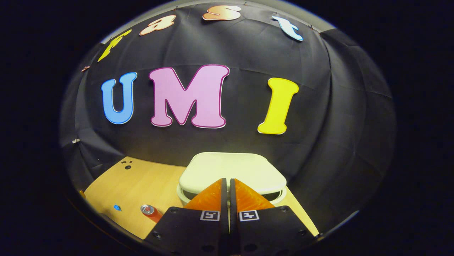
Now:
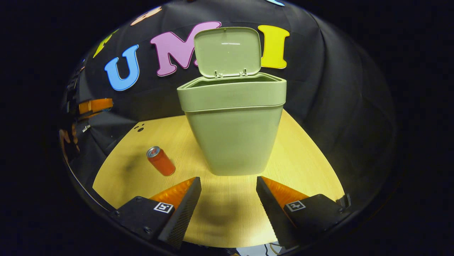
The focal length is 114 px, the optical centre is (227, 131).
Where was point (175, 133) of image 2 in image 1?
[163, 185]
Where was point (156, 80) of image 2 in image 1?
[150, 127]
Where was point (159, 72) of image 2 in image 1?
[154, 121]
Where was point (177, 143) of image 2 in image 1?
[165, 201]
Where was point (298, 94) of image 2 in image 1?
[291, 156]
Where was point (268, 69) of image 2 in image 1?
[266, 135]
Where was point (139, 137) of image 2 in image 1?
[126, 176]
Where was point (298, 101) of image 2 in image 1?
[290, 162]
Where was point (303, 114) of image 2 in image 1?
[293, 172]
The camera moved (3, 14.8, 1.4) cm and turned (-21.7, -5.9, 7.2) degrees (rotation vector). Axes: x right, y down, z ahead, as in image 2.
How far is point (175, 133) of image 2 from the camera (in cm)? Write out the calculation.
In image 1: (163, 185)
Lens distortion: too large to triangulate
Depth by eye ≈ 55.4 cm
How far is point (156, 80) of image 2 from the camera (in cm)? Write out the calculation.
In image 1: (150, 127)
Lens distortion: too large to triangulate
Depth by eye ≈ 47.0 cm
